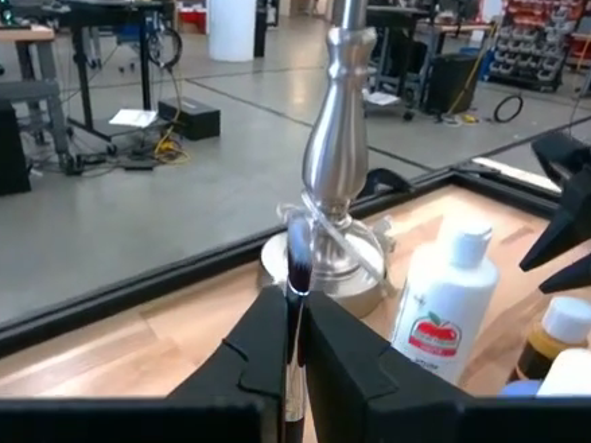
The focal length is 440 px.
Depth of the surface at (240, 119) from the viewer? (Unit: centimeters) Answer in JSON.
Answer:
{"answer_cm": 385.4}
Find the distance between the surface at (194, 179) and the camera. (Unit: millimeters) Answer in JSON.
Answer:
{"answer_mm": 2711}
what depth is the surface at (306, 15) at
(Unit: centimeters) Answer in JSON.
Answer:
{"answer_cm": 602.9}
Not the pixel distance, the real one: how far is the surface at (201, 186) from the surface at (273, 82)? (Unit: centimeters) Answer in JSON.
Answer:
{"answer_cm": 295.2}
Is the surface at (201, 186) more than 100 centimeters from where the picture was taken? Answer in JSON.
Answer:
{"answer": true}
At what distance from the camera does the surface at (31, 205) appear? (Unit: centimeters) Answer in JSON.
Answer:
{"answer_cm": 222.7}
